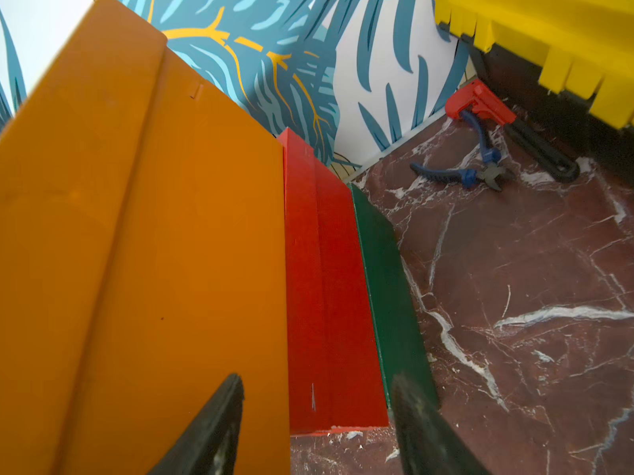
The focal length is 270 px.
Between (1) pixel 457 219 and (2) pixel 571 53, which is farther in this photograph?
(1) pixel 457 219

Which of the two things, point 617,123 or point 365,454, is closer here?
point 617,123

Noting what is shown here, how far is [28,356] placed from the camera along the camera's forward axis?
0.084 metres

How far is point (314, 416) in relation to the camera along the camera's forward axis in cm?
17.2

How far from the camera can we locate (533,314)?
0.905ft

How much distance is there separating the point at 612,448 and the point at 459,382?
0.367 ft

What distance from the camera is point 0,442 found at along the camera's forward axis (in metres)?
0.075

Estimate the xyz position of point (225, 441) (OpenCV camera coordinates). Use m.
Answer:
(-0.027, 0.057, 0.080)

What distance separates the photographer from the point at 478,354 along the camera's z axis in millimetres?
294

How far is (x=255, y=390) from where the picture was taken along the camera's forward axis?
15.0cm

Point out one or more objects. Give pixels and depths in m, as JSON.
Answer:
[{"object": "yellow-lidded black toolbox", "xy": [600, 61], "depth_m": 0.177}]

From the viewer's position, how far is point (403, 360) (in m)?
0.278

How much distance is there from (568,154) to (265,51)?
1.395 ft

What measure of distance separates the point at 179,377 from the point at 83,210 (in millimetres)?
79

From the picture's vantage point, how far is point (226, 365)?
0.466 feet

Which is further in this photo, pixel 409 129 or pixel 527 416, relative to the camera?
pixel 409 129

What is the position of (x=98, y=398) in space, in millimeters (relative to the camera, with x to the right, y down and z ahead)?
(-80, 55, 98)

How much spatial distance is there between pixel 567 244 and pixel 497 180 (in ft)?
0.342
